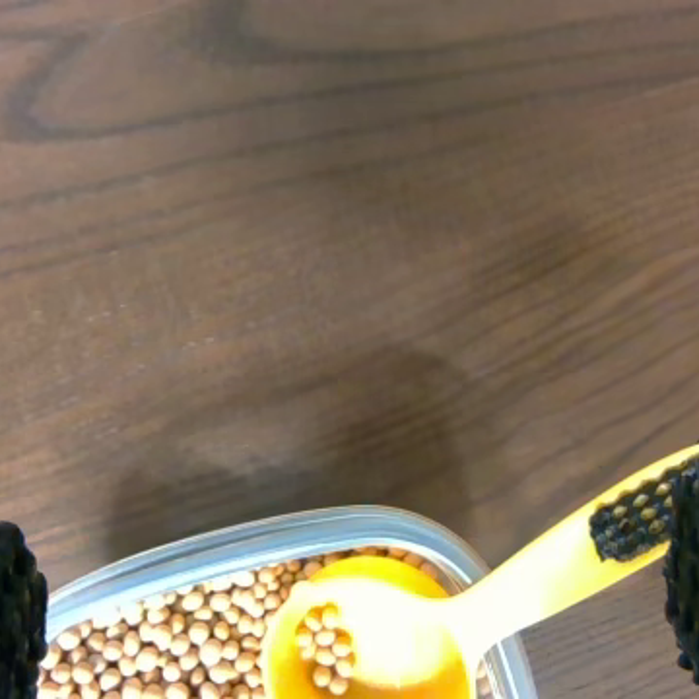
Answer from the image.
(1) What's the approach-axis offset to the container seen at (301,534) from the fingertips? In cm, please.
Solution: 7.3 centimeters along the approach axis.
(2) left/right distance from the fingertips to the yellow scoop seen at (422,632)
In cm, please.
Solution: About 2.5 centimeters right.
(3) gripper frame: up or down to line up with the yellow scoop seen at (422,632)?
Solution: The gripper should go down.
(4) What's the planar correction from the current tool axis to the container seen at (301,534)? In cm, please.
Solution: It's 0.9 centimeters left and 5.5 centimeters down in the gripper's frame.
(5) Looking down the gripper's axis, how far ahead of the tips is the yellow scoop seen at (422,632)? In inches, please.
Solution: About 2.3 inches, forward only.
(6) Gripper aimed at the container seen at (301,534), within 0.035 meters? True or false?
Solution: false
